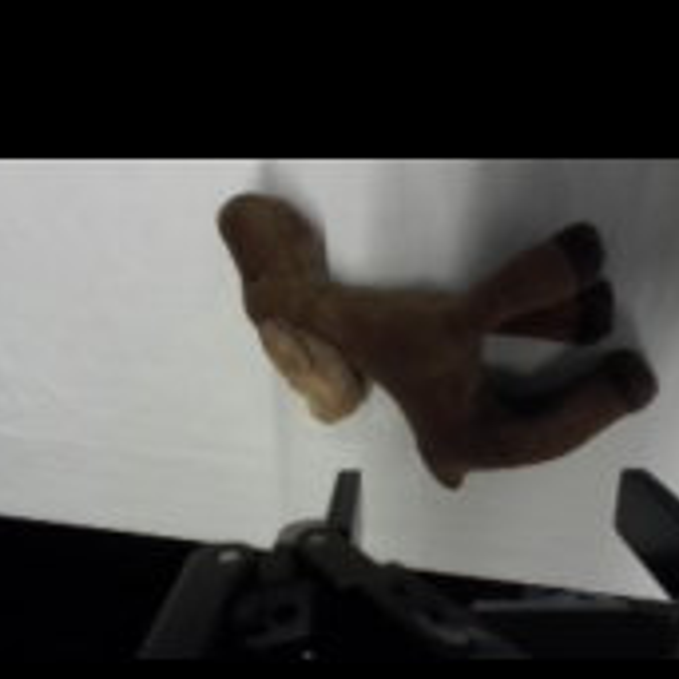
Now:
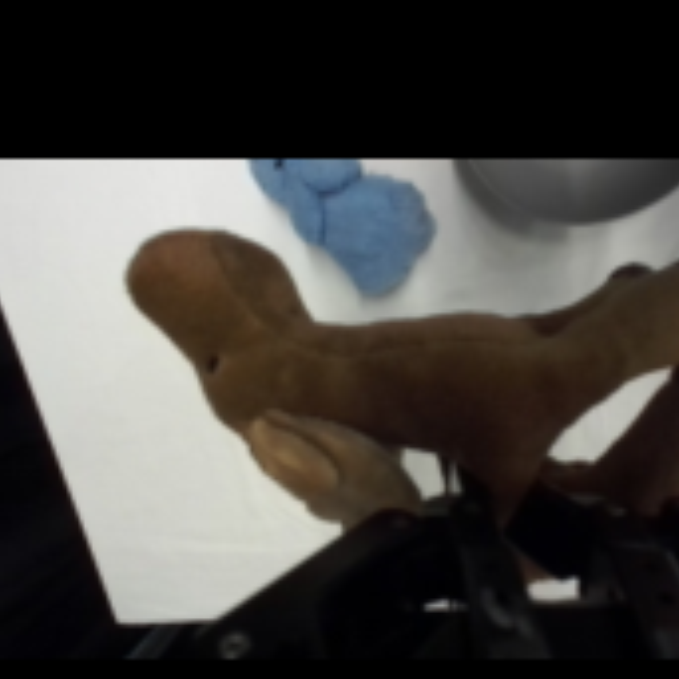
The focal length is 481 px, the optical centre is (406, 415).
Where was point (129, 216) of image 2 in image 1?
out of view
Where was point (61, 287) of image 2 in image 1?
out of view
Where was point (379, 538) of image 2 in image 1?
on the gripper
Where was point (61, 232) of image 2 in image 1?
out of view
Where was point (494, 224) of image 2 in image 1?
out of view
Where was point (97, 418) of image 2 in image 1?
out of view
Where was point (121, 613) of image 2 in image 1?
out of view
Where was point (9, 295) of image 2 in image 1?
out of view
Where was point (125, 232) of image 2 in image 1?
out of view
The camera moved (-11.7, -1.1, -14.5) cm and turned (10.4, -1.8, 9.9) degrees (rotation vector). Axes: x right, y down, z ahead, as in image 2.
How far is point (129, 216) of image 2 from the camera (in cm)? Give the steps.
Same point in image 1: out of view, so can't triangulate
Estimated depth ≈ 41.6 cm
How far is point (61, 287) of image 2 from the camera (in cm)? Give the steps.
Same point in image 1: out of view, so can't triangulate
Estimated depth ≈ 44.5 cm
